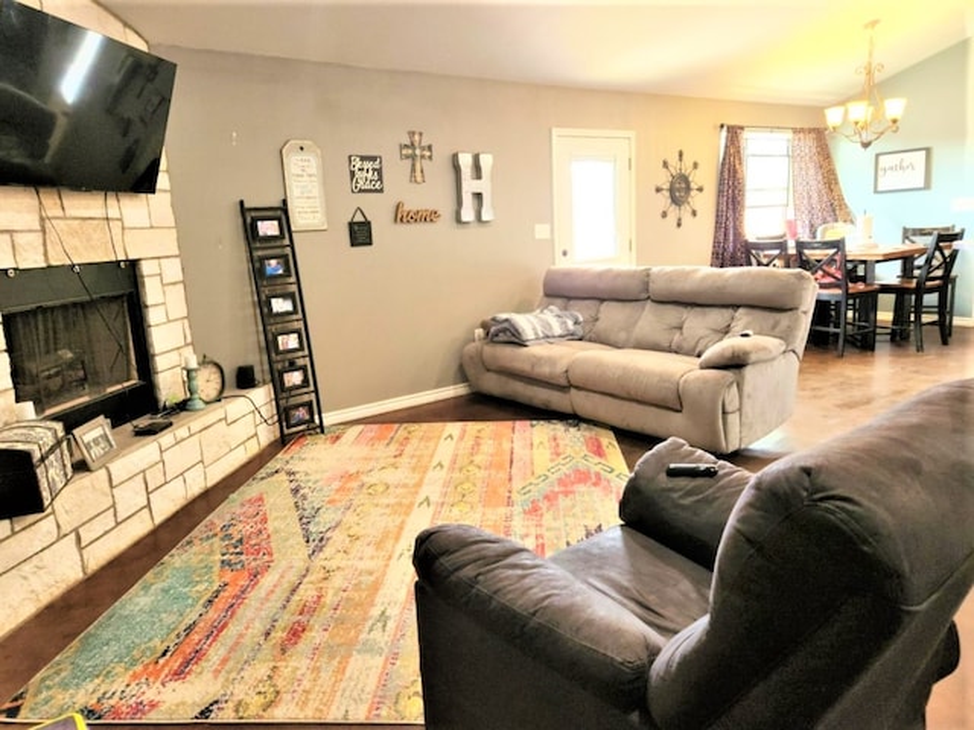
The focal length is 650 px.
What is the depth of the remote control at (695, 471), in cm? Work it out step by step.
Edge pixels: (665, 471), (718, 470)
Physical size across the line of sight ≈ 13.3 cm
Size in pixels = √((718 − 665)² + (471 − 470)²) = 53 px
Depth = focal length × physical size ÷ size in pixels = 650 × 13.3 ÷ 53 = 163.1 cm
